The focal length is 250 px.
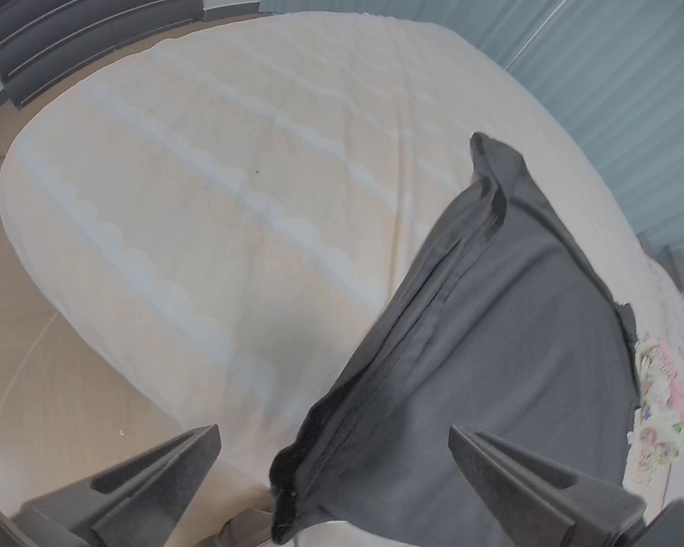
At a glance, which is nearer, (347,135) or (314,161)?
(314,161)

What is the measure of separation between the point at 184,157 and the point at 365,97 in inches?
7.55

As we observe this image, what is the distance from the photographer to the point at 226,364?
0.108 m

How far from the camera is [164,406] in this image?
94mm

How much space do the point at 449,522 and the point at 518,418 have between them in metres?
0.094

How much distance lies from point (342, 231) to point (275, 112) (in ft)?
0.404

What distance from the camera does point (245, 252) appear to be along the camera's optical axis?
0.132 meters

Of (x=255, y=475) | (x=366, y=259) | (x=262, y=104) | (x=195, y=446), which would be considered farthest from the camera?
(x=262, y=104)

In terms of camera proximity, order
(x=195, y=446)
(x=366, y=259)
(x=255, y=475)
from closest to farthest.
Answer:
(x=195, y=446) < (x=255, y=475) < (x=366, y=259)

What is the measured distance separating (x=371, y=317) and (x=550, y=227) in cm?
29.6

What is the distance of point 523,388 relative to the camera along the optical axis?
0.158 metres

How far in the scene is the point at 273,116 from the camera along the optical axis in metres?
0.183

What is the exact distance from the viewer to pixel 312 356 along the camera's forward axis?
12.3cm

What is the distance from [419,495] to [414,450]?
3.1cm

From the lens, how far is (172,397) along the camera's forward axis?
9.5 centimetres

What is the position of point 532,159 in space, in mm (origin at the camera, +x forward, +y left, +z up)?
(359, -328, 206)

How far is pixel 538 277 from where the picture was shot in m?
0.218

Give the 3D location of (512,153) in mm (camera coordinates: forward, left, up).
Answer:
(274, -217, 159)

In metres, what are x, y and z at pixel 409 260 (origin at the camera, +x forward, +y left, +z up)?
(0.166, -0.045, 0.009)

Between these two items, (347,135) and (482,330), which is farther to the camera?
(347,135)

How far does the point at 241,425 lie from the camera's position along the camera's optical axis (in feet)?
0.331

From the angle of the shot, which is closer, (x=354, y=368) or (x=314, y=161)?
(x=354, y=368)

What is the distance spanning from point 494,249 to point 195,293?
0.231m
